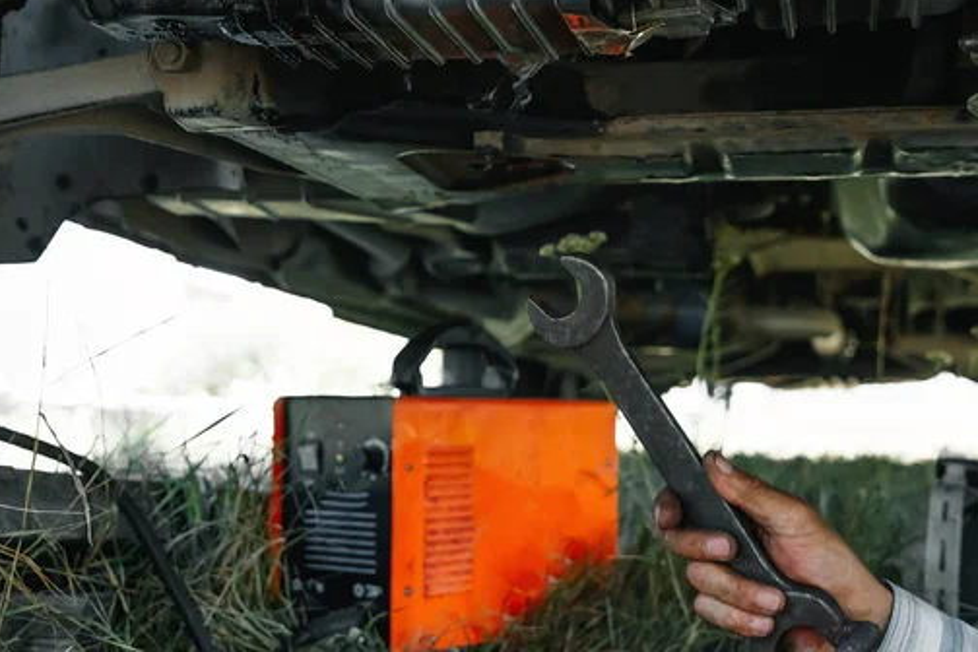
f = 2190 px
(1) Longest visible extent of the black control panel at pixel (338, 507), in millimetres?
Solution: Best guess, 182 millimetres.
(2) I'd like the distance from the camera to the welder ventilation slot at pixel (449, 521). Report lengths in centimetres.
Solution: It's roughly 173.4 centimetres from the lens.
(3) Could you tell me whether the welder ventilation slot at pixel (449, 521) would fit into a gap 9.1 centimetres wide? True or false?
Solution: true
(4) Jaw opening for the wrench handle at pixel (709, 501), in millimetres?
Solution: It measures about 28 millimetres.
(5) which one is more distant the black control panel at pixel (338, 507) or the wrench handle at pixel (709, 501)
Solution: The black control panel, it's more distant.
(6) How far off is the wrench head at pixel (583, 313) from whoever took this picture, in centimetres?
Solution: I'd say 142.8 centimetres.
